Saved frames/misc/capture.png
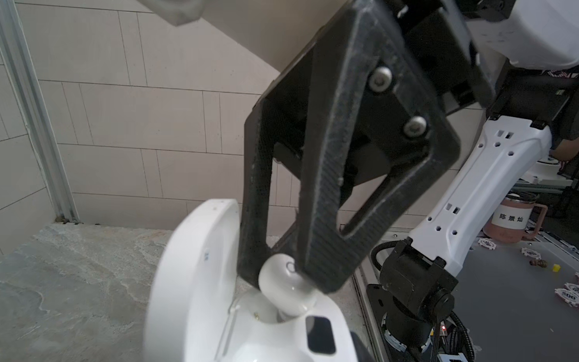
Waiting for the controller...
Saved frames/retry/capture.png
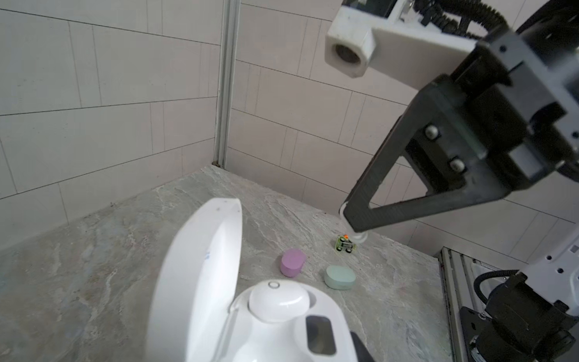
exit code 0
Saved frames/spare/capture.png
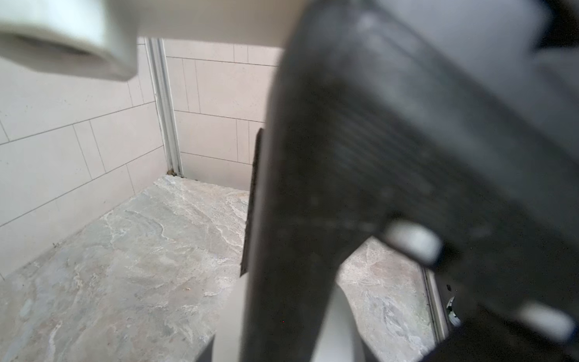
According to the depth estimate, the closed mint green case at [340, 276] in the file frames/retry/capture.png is 495 millimetres from the camera.
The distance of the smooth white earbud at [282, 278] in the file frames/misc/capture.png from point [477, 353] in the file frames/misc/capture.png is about 479 millimetres.
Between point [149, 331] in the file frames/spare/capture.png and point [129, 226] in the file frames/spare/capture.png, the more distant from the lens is point [129, 226] in the file frames/spare/capture.png.
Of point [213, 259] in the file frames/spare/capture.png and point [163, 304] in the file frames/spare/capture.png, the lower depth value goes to point [163, 304] in the file frames/spare/capture.png.
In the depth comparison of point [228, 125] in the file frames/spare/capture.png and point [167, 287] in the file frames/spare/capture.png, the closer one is point [167, 287] in the file frames/spare/capture.png.
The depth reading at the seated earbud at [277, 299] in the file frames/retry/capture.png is 82 millimetres.
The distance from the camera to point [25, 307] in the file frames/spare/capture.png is 399 millimetres.
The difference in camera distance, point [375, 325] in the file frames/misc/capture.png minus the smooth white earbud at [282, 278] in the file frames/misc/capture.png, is 341 millimetres.
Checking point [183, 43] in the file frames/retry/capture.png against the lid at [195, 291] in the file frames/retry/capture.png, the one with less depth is the lid at [195, 291] in the file frames/retry/capture.png.
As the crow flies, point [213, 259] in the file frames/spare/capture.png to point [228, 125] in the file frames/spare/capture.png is 387 millimetres.
